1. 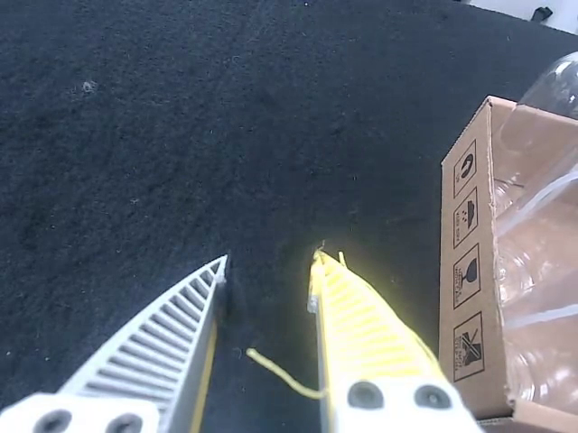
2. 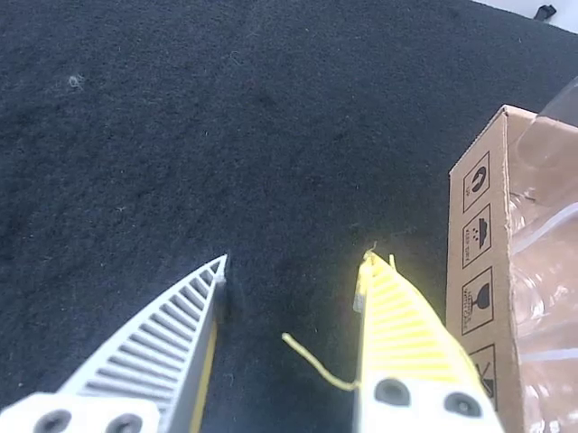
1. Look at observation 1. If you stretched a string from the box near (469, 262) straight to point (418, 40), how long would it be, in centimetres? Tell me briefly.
About 20.2cm, straight-line.
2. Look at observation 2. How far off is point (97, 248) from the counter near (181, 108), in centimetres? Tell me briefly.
Best guess: 9.1cm.
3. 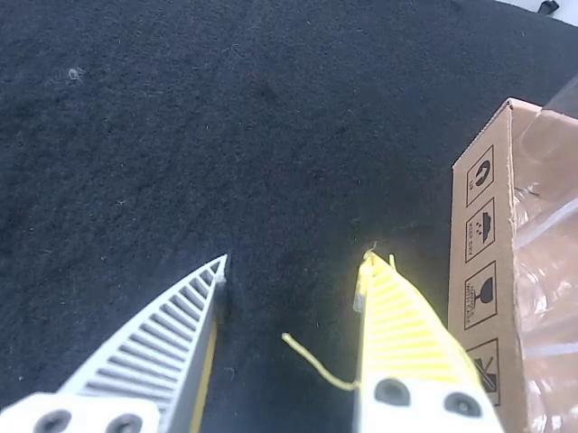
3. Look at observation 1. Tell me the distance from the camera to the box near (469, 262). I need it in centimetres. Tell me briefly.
Depth: 15.8cm.
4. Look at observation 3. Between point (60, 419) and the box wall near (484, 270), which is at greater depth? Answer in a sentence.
The box wall near (484, 270) is the farther one.
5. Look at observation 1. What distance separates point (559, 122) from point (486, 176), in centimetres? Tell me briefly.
About 5.6cm apart.
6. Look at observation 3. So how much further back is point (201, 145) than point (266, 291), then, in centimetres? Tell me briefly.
About 4.0cm.
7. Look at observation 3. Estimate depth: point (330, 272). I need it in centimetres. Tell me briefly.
Estimated at 16.9cm.
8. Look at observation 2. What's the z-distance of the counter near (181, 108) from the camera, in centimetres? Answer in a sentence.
That's 22.0cm.
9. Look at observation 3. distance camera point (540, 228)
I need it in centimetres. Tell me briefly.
Estimated at 18.9cm.
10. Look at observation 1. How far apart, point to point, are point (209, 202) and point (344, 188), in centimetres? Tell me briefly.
About 6.8cm apart.
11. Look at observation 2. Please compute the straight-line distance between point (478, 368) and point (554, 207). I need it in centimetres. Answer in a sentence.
I get 10.6cm.
